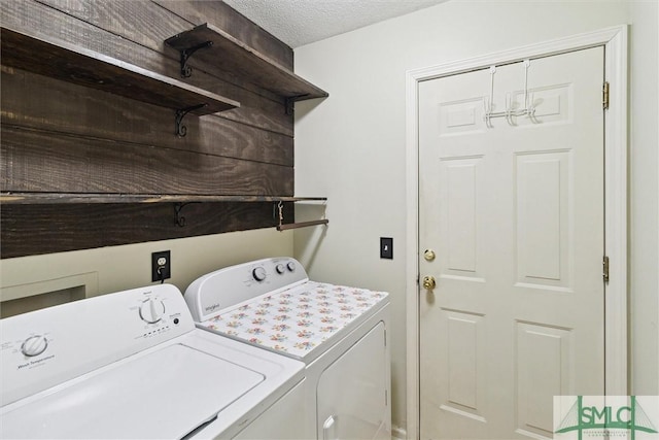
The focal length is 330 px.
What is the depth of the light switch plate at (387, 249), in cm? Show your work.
Endpoints: (386, 237), (386, 259)
Real size ≈ 13.0 cm
Apparent size = 259 - 237 = 22 px
Distance from the camera = focal length * real size / apparent size = 330 * 13.0 / 22 = 195.0 cm
